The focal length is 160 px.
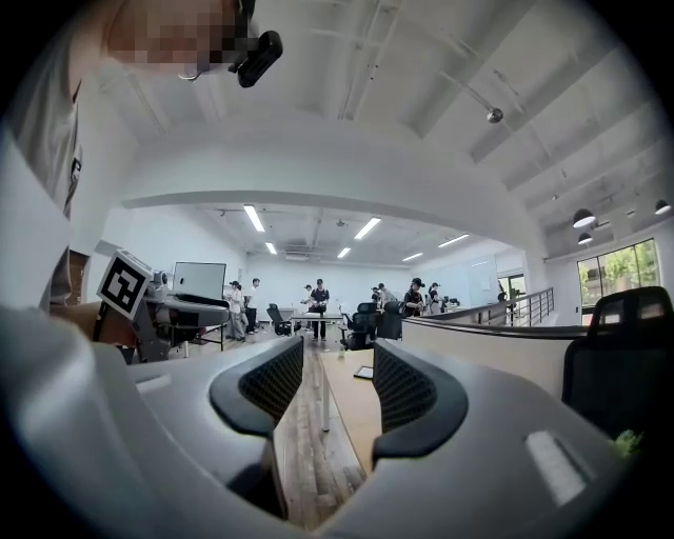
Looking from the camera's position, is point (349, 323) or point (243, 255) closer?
point (349, 323)

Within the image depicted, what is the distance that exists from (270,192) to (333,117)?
137.2 cm

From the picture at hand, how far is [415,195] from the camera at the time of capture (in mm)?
1663

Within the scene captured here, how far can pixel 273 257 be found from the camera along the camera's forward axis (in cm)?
552.8

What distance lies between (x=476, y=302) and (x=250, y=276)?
7.757 meters

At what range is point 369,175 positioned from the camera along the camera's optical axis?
157.1cm

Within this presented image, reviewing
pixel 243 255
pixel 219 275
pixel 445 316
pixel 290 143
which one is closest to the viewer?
pixel 290 143

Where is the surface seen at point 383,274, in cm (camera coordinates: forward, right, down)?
(590.5, 184.2, 42.6)

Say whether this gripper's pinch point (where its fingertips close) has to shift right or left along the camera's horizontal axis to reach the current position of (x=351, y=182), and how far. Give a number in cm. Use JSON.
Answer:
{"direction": "right", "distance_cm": 16.4}

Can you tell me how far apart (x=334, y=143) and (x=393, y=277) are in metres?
5.288

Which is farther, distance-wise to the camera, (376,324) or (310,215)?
(310,215)

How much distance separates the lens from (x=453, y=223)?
185.2cm

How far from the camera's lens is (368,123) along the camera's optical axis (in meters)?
1.751

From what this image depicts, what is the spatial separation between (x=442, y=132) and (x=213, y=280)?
4.574 m

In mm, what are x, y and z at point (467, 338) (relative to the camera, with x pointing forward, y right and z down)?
(754, 805, 463)

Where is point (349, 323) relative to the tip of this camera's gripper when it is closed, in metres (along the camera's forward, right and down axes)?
(4.086, 0.376, 1.618)

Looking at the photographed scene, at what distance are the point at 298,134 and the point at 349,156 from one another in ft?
2.106

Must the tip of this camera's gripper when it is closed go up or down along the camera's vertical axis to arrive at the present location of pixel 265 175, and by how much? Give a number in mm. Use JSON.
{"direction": "up", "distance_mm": 890}

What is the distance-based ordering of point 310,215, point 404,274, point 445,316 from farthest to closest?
point 404,274
point 310,215
point 445,316

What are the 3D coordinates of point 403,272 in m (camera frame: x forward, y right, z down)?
(6.059, 2.733, 0.363)

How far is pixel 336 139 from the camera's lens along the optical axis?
5.179 feet

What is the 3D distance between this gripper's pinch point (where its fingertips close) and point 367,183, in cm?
171.8

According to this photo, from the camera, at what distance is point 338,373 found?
0.868 metres

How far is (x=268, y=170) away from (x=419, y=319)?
80.33 inches

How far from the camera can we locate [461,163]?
6.970 feet

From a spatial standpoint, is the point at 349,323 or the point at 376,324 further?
the point at 349,323

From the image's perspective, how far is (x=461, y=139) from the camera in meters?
1.914
